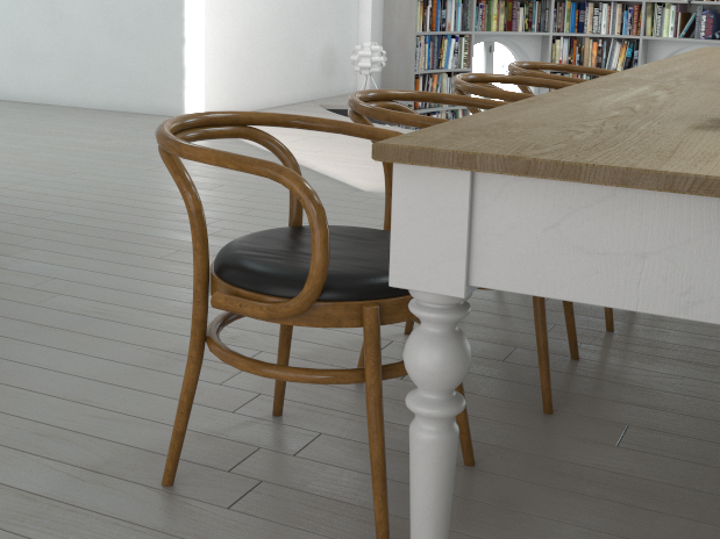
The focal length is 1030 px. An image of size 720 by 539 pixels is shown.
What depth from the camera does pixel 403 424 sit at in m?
2.45

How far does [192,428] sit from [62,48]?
6.33 metres

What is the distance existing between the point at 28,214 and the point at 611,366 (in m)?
2.69

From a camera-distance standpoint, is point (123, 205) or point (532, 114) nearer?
point (532, 114)

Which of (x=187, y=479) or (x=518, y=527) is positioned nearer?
(x=518, y=527)

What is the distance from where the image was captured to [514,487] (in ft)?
7.12

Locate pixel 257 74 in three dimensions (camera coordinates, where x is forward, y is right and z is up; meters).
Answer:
(8.19, -0.82, 1.56)

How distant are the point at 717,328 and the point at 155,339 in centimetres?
170

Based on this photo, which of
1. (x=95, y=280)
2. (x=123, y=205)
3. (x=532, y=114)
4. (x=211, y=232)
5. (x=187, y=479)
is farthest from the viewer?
(x=123, y=205)

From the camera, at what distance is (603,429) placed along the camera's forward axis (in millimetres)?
2460

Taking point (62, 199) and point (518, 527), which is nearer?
point (518, 527)

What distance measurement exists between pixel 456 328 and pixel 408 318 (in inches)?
17.1

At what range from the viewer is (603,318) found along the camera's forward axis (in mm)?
3269

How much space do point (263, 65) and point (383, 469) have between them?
6.72m

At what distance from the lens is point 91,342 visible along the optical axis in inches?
115

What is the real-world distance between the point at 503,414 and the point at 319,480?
0.56 m

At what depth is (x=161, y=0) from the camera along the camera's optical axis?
754 cm

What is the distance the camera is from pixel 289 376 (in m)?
1.89

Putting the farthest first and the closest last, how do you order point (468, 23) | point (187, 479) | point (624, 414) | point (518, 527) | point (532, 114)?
1. point (468, 23)
2. point (624, 414)
3. point (187, 479)
4. point (518, 527)
5. point (532, 114)

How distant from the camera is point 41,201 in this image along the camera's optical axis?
4.69 meters

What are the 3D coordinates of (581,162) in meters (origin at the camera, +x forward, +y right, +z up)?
(1.28, 0.28, 0.13)

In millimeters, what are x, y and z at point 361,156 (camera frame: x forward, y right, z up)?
(6185, 7, 684)

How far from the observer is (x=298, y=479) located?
2177mm
